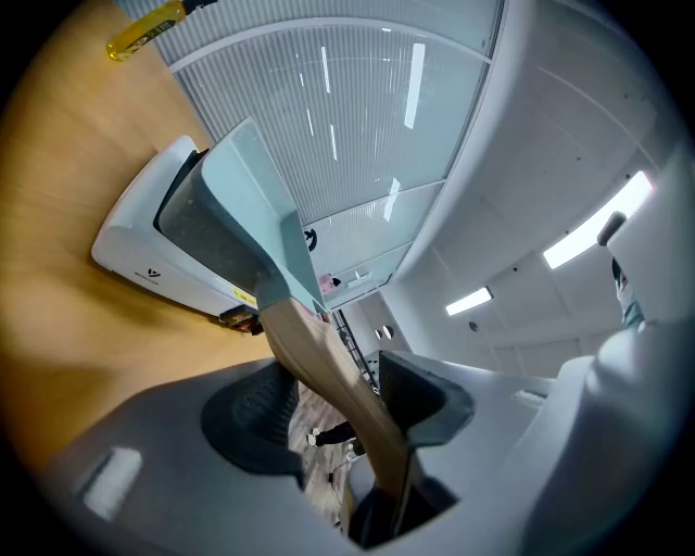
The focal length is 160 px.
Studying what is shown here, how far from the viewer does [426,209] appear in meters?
1.66

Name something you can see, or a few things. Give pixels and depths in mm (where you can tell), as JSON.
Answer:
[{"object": "handle", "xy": [327, 370], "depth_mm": 79}, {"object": "stove", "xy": [142, 234]}, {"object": "pan", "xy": [255, 197]}]

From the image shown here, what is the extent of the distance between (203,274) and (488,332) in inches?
155.04

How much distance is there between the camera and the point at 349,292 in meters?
3.13

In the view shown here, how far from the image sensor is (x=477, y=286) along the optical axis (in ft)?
7.95

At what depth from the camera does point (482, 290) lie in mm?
1933

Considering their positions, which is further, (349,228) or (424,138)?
(349,228)

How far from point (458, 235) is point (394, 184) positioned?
1.97 metres

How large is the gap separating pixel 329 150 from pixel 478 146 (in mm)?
1416

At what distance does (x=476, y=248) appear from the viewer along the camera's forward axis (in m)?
2.25

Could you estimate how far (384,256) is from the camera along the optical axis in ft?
7.62

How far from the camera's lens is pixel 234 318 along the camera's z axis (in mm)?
226

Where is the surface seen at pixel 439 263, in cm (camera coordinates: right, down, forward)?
(177.8, -27.1, 293.0)

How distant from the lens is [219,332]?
230 mm

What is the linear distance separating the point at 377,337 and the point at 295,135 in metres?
4.61

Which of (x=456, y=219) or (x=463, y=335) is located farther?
(x=463, y=335)

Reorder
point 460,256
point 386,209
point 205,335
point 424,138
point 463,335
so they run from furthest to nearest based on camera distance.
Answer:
point 463,335, point 460,256, point 386,209, point 424,138, point 205,335

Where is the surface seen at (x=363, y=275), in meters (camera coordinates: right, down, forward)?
(0.252, -0.032, 2.608)
